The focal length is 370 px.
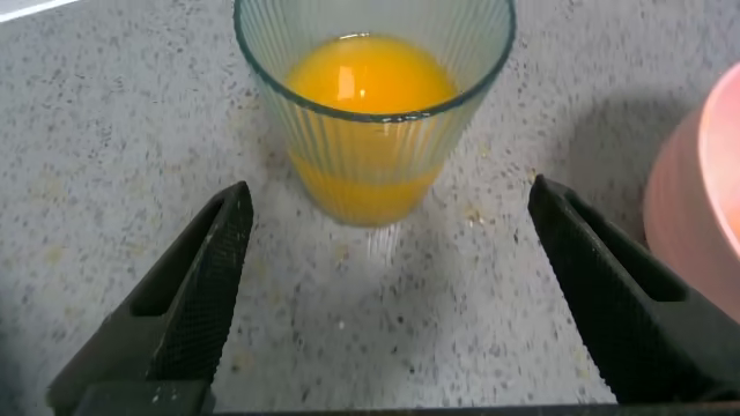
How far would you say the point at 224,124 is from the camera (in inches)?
8.57

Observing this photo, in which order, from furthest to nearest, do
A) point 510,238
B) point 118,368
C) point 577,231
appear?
point 510,238 > point 577,231 > point 118,368

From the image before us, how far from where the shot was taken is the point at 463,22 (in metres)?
0.128

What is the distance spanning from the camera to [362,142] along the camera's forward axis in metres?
0.107

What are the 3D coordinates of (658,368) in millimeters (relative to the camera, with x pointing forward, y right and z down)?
(70, 56, 30)

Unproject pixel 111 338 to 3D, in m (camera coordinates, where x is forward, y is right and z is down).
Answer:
(0.068, -0.046, 0.024)

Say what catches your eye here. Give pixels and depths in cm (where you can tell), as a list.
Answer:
- liquid (369,79): 15.2 cm
- cup (376,110)

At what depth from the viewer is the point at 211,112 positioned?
22.1cm

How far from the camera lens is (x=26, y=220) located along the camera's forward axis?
0.641 ft

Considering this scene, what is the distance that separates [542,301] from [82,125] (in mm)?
273

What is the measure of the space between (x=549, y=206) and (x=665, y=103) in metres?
0.192

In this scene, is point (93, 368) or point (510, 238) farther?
point (510, 238)

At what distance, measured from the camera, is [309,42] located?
147mm

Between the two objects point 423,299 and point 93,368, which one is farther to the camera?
point 423,299

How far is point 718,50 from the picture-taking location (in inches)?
9.62

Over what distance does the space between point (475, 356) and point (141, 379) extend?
5.90 inches

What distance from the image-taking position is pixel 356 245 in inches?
7.61

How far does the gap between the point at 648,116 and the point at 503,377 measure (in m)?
0.181
